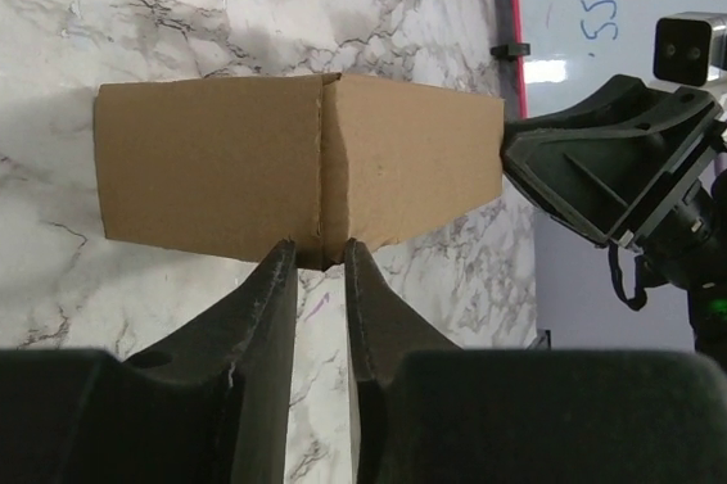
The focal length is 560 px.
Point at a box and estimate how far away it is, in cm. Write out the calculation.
Pixel: (315, 159)
Opposite edges: (297, 78), (304, 268)
Size in pixels = √((304 − 297)² + (268 − 78)²) = 190 px
True size ≈ 5.0 cm
Depth = focal length × true size ÷ size in pixels = 560 × 5.0 ÷ 190 = 14.7 cm
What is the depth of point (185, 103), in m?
0.16
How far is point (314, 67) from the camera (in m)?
0.30
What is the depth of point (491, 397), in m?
0.03
